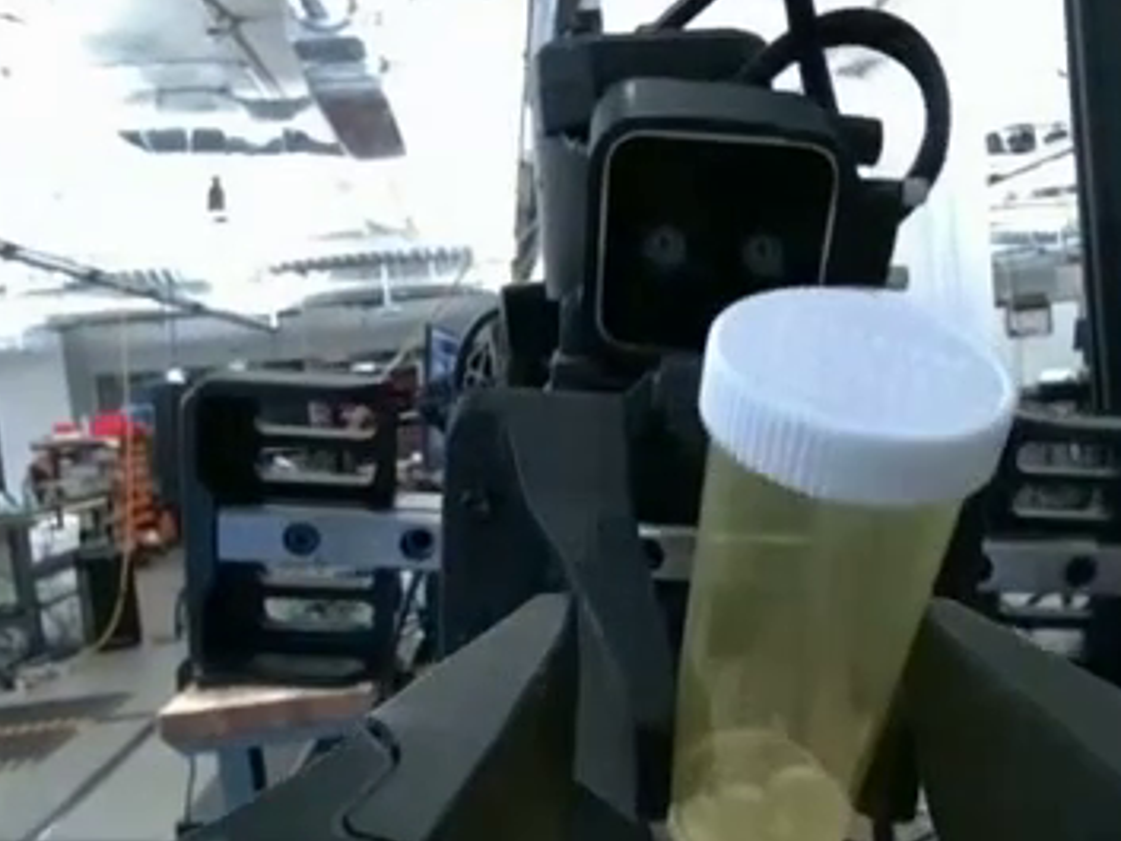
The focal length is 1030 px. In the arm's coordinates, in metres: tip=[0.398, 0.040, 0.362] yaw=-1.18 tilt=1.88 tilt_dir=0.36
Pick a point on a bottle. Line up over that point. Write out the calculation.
Bottle: at (805, 620)
Spot straight below the gripper: (777, 787)
Offset right in the picture ≈ 0.004 m
Offset up in the picture ≈ -0.017 m, ignoring height (the point only appears above the landing spot because of the viewpoint)
Picture right, in the arm's axes = (cos(yaw), sin(yaw)) = (cos(-1.18), sin(-1.18)) = (0.381, -0.925)
Picture up, in the arm's axes = (-sin(yaw), cos(yaw)) = (0.925, 0.381)
Move = offset right × picture right + offset up × picture up = 0.004 × (0.381, -0.925) + (-0.017) × (0.925, 0.381) = (-0.014, -0.010) m
New position = tip + move = (0.398, 0.040) + (-0.014, -0.010) = (0.384, 0.030) m
Distance to move = √((-0.014)² + (-0.010)²) = 0.017 m
Lined up before moving (within 0.02 m)? 0.017 < 0.02, so yes
